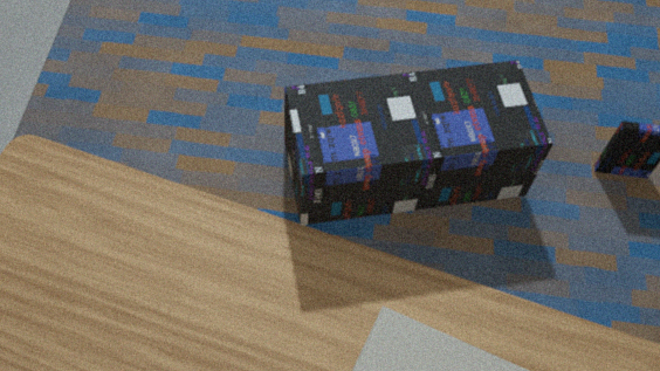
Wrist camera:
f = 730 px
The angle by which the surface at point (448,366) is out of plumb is 90 deg.
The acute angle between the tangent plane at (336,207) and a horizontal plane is 90 deg.
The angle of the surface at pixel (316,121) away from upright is 90 deg.
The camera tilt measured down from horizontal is 56 deg.
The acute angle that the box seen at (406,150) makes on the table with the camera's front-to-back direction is 75 deg.
